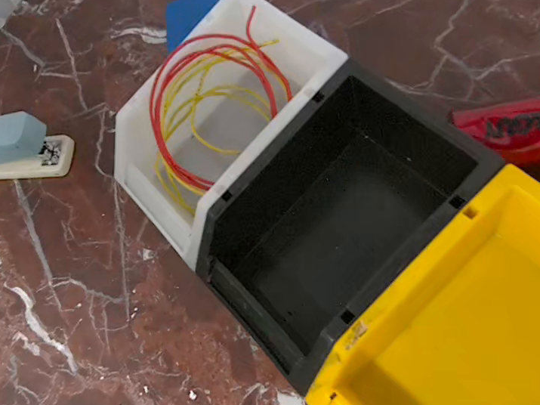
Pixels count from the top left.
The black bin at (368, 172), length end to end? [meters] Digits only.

0.180

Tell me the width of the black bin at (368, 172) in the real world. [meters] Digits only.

0.117

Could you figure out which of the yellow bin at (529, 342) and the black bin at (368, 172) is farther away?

black bin

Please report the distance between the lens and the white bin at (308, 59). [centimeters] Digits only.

37.9

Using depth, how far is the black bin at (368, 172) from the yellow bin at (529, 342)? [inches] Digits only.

6.1

